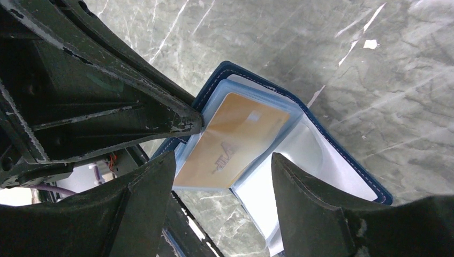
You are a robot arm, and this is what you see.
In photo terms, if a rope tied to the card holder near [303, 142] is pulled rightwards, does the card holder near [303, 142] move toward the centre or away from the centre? Away from the centre
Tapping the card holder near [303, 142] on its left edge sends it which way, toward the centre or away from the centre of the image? Away from the centre
